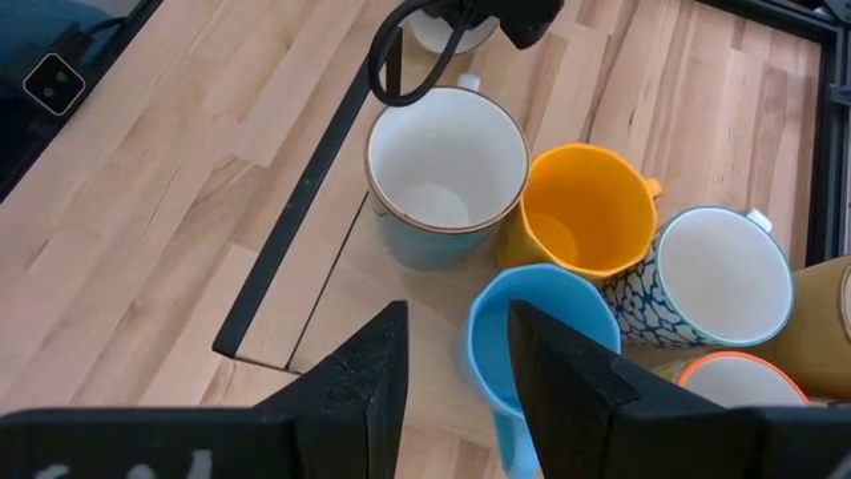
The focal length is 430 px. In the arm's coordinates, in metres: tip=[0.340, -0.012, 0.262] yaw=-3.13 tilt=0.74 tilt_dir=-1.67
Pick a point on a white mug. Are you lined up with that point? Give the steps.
White mug: pixel (447, 151)
Going straight down, the gripper lands at: (402, 382)
Gap right in the picture ≈ 0.018 m
Gap up in the picture ≈ 0.133 m
Picture right, in the arm's axes = (cos(yaw), sin(yaw)) = (cos(-3.13), sin(-3.13)) = (-1.000, -0.012)
Picture up, in the arm's axes = (-sin(yaw), cos(yaw)) = (0.012, -1.000)
Move = gap right · picture right + gap up · picture up = 0.018 · (-1.000, -0.012) + 0.133 · (0.012, -1.000) = (-0.016, -0.133) m
New position = tip + move = (0.340, -0.012) + (-0.016, -0.133) = (0.324, -0.145) m
Length of the move = √((-0.016)² + (-0.133)²) = 0.134 m
Lined up (within 0.02 m)? 0.134 ≥ 0.02, so no
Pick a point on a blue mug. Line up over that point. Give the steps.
Blue mug: pixel (563, 294)
Going straight down, the gripper lands at: (402, 382)
Gap right in the picture ≈ 0.093 m
Gap up in the picture ≈ 0.046 m
Picture right, in the arm's axes = (cos(yaw), sin(yaw)) = (cos(-3.13), sin(-3.13)) = (-1.000, -0.012)
Picture up, in the arm's axes = (-sin(yaw), cos(yaw)) = (0.012, -1.000)
Move = gap right · picture right + gap up · picture up = 0.093 · (-1.000, -0.012) + 0.046 · (0.012, -1.000) = (-0.092, -0.047) m
New position = tip + move = (0.340, -0.012) + (-0.092, -0.047) = (0.248, -0.059) m
Length of the move = √((-0.092)² + (-0.047)²) = 0.103 m
Lined up before moving (within 0.02 m)? 0.103 ≥ 0.02, so no
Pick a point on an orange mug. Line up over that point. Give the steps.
Orange mug: pixel (580, 226)
Going straight down, the gripper lands at: (402, 382)
Gap right in the picture ≈ 0.135 m
Gap up in the picture ≈ 0.115 m
Picture right, in the arm's axes = (cos(yaw), sin(yaw)) = (cos(-3.13), sin(-3.13)) = (-1.000, -0.012)
Picture up, in the arm's axes = (-sin(yaw), cos(yaw)) = (0.012, -1.000)
Move = gap right · picture right + gap up · picture up = 0.135 · (-1.000, -0.012) + 0.115 · (0.012, -1.000) = (-0.134, -0.117) m
New position = tip + move = (0.340, -0.012) + (-0.134, -0.117) = (0.206, -0.129) m
Length of the move = √((-0.134)² + (-0.117)²) = 0.178 m
Lined up before moving (within 0.02 m)? 0.178 ≥ 0.02, so no
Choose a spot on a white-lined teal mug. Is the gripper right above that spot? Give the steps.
White-lined teal mug: pixel (705, 294)
Going straight down, the gripper lands at: (402, 382)
Gap right in the picture ≈ 0.167 m
Gap up in the picture ≈ 0.041 m
Picture right, in the arm's axes = (cos(yaw), sin(yaw)) = (cos(-3.13), sin(-3.13)) = (-1.000, -0.012)
Picture up, in the arm's axes = (-sin(yaw), cos(yaw)) = (0.012, -1.000)
Move = gap right · picture right + gap up · picture up = 0.167 · (-1.000, -0.012) + 0.041 · (0.012, -1.000) = (-0.167, -0.043) m
New position = tip + move = (0.340, -0.012) + (-0.167, -0.043) = (0.173, -0.055) m
Length of the move = √((-0.167)² + (-0.043)²) = 0.172 m
Lined up (within 0.02 m)? 0.172 ≥ 0.02, so no
